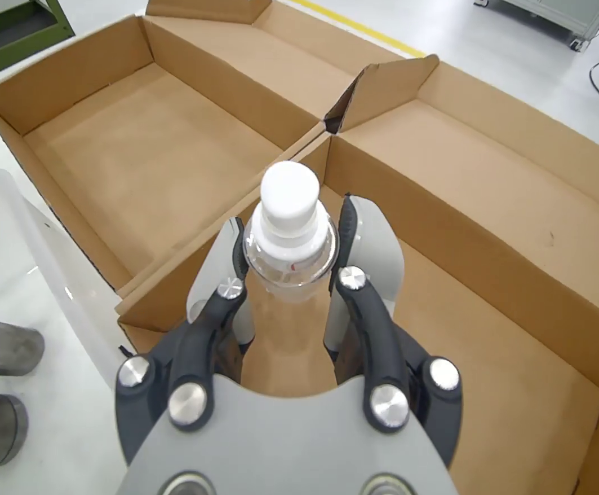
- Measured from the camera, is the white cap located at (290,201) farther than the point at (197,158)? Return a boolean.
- false
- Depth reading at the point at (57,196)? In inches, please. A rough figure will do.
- roughly 9 inches
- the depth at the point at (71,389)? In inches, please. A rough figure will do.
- roughly 8 inches
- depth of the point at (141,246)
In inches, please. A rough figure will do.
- roughly 10 inches
